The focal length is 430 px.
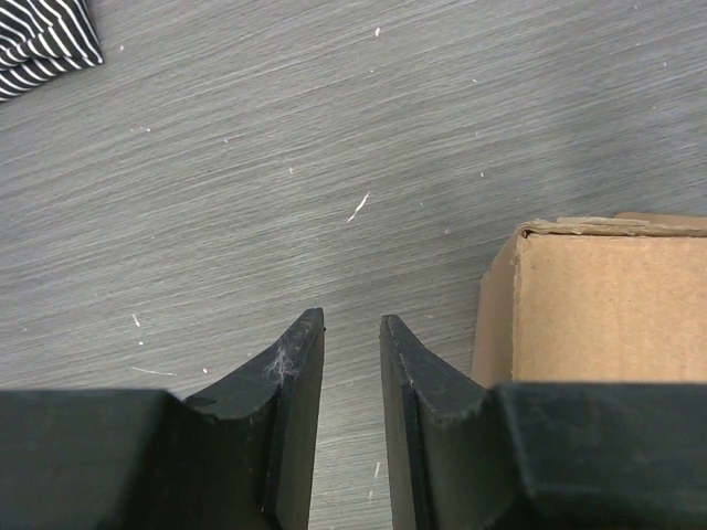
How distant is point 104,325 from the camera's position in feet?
1.07

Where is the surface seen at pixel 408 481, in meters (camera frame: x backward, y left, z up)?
(-0.071, -0.009, -0.036)

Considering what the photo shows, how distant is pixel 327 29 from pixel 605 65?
0.607 ft

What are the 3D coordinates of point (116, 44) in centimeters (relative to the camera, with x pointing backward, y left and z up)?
(-33.7, 18.7, 17.5)

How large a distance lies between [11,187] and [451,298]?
1.181ft

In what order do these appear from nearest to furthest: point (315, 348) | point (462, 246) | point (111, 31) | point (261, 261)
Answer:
point (315, 348)
point (462, 246)
point (261, 261)
point (111, 31)

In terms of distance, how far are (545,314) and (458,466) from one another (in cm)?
5.9

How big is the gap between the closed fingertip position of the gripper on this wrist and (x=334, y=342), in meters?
0.15

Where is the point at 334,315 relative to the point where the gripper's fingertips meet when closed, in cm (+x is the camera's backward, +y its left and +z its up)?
(-14.4, 1.1, -1.5)

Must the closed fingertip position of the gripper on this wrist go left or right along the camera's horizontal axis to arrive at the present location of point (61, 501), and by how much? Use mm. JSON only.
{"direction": "left", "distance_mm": 18}

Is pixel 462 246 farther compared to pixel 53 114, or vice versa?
pixel 53 114

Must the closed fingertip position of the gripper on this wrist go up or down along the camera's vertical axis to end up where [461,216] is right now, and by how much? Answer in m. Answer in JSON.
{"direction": "up", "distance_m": 0.049}

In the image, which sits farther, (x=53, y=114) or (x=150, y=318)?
(x=53, y=114)

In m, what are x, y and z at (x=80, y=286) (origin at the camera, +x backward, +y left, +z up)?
(-0.333, 0.213, -0.015)

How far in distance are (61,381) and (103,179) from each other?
0.525ft

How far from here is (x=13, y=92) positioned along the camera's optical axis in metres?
0.34

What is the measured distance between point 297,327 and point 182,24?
1.004ft

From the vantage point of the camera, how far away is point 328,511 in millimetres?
287

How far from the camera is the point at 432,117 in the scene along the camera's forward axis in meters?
0.29

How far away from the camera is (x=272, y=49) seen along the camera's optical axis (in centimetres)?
31.1

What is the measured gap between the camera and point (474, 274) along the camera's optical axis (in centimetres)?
27.7

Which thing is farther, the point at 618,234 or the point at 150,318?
the point at 150,318

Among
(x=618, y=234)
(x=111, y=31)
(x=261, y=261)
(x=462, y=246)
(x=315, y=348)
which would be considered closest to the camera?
(x=618, y=234)

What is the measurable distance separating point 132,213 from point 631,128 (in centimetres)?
34.8

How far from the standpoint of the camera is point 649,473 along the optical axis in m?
0.03

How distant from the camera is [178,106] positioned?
324mm

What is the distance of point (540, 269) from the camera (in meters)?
0.10
